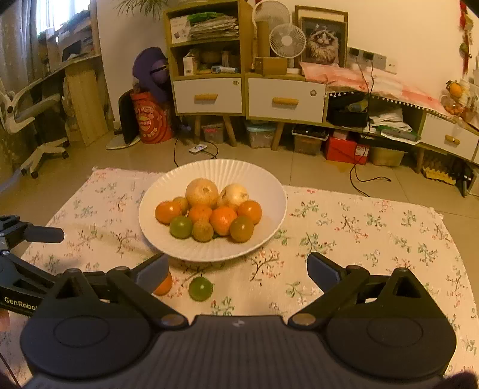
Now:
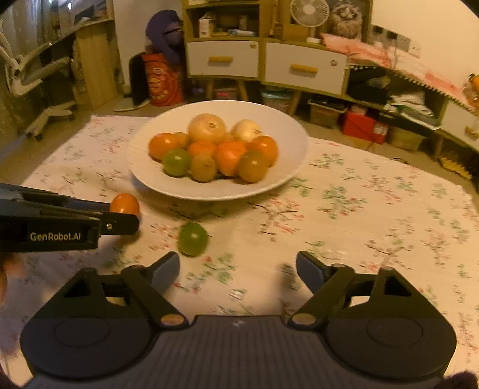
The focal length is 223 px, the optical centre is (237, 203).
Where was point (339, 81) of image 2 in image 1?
[319, 110]
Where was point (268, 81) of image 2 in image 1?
[252, 116]
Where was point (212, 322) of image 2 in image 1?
on the gripper
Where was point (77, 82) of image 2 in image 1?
[68, 119]
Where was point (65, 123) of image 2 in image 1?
[58, 160]
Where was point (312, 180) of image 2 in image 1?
[291, 230]
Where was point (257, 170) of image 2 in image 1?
[245, 233]
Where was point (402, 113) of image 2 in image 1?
[382, 133]
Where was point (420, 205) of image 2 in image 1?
[387, 238]
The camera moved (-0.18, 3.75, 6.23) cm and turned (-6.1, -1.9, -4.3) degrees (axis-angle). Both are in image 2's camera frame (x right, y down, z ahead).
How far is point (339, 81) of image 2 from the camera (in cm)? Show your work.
In image 1: (319, 110)
Lens distortion: too large to triangulate
Depth by eye ≈ 80.0 cm
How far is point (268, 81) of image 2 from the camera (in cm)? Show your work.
In image 1: (252, 116)
Lens distortion: too large to triangulate
Depth by eye ≈ 92.1 cm
